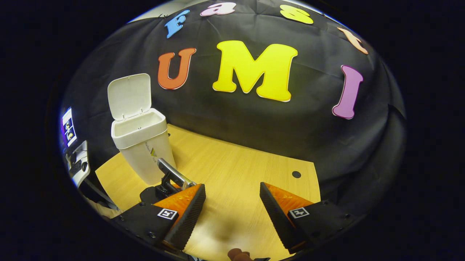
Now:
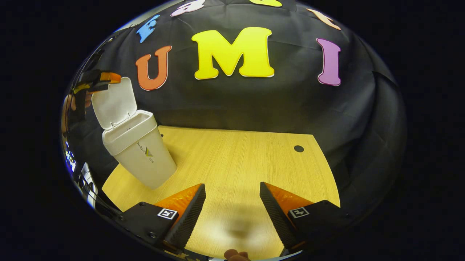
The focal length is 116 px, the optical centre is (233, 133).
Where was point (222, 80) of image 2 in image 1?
[238, 95]
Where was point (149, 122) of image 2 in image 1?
[160, 125]
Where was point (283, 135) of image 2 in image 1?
[284, 157]
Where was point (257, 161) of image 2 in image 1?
[253, 179]
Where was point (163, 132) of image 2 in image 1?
[171, 132]
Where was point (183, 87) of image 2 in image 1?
[199, 93]
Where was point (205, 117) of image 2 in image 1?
[214, 127]
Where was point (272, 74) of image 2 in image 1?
[288, 100]
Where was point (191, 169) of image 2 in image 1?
[189, 174]
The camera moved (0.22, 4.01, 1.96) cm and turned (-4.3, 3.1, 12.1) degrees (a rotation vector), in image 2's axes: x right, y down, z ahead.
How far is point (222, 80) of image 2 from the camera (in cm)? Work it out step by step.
Match in image 1: (238, 95)
Lens distortion: too large to triangulate
Depth ~ 47.2 cm
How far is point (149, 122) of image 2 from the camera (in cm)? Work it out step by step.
Match in image 1: (160, 125)
Lens distortion: too large to triangulate
Depth ~ 28.3 cm
